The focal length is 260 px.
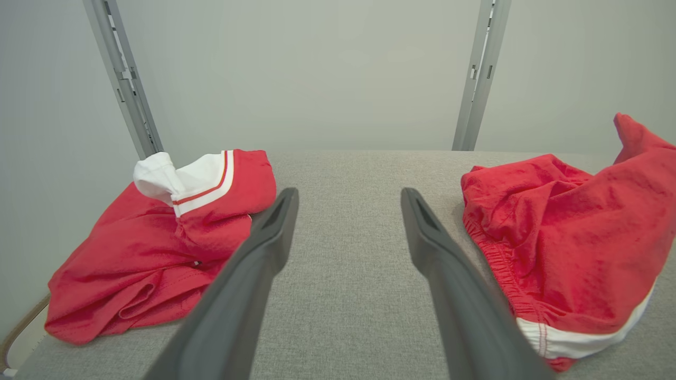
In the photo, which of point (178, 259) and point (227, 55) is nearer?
point (178, 259)

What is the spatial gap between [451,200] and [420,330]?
7.53 inches

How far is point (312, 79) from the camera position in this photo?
74.6 centimetres

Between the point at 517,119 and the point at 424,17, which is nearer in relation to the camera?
the point at 424,17

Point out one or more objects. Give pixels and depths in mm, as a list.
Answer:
- red shorts (570, 243): 217 mm

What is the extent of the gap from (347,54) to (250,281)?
74.9 centimetres

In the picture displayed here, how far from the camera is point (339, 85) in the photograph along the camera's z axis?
2.464ft

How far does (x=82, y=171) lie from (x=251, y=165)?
503mm

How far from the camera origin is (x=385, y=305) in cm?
22.7

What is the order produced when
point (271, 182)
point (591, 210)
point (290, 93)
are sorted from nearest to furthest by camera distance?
point (591, 210), point (271, 182), point (290, 93)

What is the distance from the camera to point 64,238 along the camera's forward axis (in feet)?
1.69

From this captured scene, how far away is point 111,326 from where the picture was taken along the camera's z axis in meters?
0.21

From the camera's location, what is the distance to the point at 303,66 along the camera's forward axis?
730mm

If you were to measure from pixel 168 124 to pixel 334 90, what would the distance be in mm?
551

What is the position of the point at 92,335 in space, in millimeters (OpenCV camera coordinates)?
(-204, 128, 202)

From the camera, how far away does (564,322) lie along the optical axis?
0.18m

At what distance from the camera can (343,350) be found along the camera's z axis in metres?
0.20

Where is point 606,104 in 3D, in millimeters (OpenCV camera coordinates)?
(810, -236, 738)
